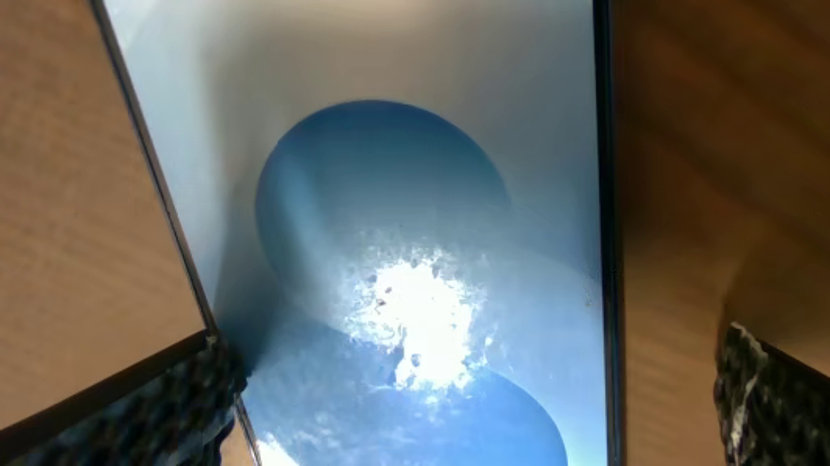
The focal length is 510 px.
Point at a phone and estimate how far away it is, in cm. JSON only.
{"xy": [358, 45], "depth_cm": 7.9}
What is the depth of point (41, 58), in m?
0.08
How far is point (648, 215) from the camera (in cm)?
8.9
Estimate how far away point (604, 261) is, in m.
0.09
